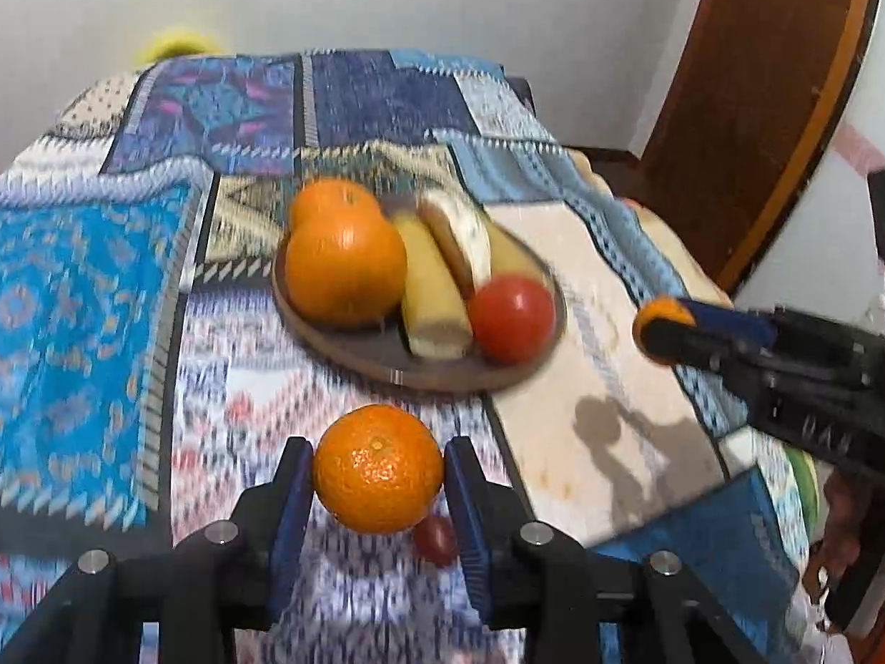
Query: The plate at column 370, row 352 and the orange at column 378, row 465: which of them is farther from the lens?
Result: The plate is more distant.
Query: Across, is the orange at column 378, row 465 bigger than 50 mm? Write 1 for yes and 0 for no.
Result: 0
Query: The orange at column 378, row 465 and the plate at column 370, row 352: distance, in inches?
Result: Just about 5.3 in.
